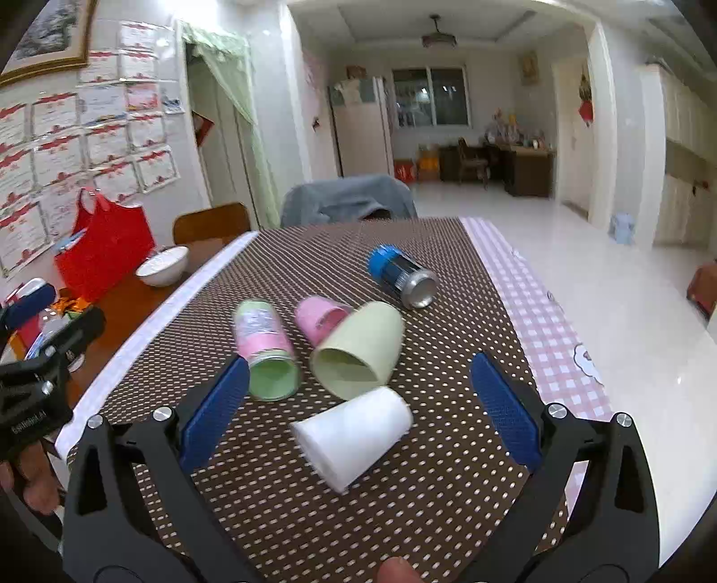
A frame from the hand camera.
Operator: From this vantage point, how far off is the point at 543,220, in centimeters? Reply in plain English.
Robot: The camera is separated from the point at 543,220 by 246.3 cm.
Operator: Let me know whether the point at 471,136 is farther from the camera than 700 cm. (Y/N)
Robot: N.
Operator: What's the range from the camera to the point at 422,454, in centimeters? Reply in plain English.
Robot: The point at 422,454 lies at roughly 20.6 cm from the camera.
